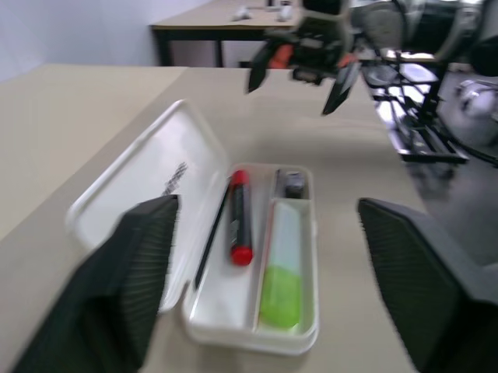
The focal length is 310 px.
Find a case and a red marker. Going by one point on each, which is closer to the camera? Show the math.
Case: pixel (179, 158), depth ≈ 26.3 cm
Red marker: pixel (241, 242), depth ≈ 23.4 cm
Comparison: 23.4 < 26.3
Closer to the camera: red marker
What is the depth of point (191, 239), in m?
0.240
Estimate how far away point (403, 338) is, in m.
0.076
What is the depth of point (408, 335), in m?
0.073
